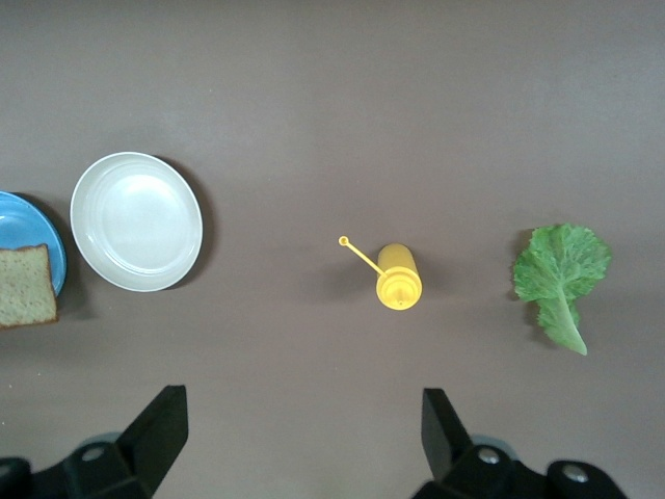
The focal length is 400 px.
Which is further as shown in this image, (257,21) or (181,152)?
(181,152)

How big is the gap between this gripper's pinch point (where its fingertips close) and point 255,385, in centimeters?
49.3

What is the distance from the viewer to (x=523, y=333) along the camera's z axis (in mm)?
559

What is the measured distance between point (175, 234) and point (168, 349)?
0.611 feet

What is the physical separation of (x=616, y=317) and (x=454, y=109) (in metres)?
0.36

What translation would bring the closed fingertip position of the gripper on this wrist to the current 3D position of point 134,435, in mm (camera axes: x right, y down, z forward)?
(-47, -6, -48)

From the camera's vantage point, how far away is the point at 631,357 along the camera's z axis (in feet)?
1.80

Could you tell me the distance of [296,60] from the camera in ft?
1.71

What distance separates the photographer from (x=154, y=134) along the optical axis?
560mm

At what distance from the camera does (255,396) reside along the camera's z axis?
2.049 feet

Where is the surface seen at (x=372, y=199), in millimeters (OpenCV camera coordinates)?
(51, -70, 545)

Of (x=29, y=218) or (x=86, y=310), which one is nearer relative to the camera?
(x=29, y=218)

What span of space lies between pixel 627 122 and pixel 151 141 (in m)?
0.62

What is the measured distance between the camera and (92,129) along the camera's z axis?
1.864 feet

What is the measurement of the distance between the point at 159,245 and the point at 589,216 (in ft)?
1.95

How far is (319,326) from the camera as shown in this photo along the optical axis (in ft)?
1.94

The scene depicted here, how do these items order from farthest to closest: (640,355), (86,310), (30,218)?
(86,310) > (30,218) > (640,355)

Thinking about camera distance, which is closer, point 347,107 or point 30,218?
point 347,107

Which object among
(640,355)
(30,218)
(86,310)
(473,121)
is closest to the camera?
(473,121)

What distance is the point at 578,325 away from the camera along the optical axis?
54.9 cm

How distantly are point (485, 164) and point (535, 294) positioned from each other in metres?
0.18

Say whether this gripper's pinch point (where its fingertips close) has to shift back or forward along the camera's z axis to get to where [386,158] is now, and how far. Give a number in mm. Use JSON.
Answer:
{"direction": "forward", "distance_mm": 369}

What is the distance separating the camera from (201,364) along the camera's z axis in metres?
0.62

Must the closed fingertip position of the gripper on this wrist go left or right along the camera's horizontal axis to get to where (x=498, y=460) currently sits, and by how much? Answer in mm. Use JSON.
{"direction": "right", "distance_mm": 52}

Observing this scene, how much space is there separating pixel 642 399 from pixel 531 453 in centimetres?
17.1

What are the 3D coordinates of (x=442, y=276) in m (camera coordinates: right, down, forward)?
(0.148, 0.034, 0.556)

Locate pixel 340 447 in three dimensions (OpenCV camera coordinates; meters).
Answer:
(0.008, 0.307, 0.626)
